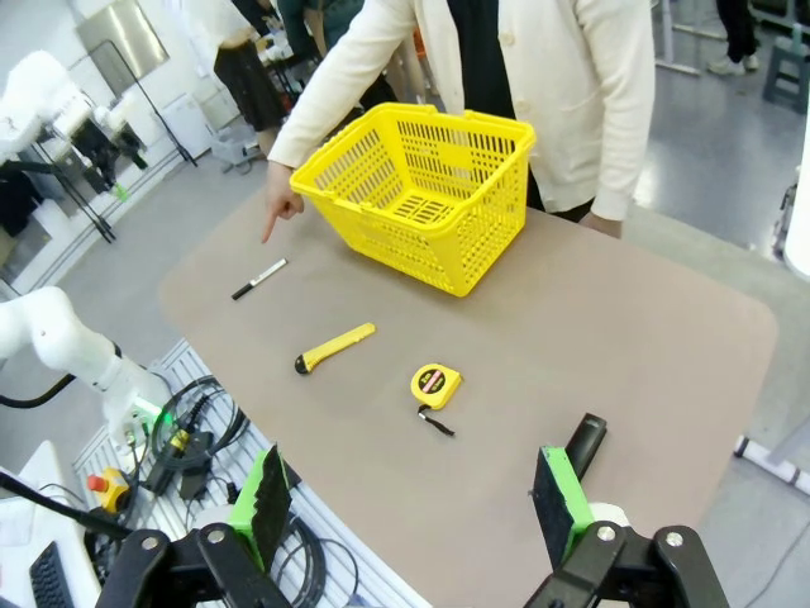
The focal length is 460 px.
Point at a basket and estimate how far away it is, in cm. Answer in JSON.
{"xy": [420, 186], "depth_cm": 90.8}
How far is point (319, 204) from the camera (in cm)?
74.9
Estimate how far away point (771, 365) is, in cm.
127.6
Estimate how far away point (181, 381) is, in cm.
102.4
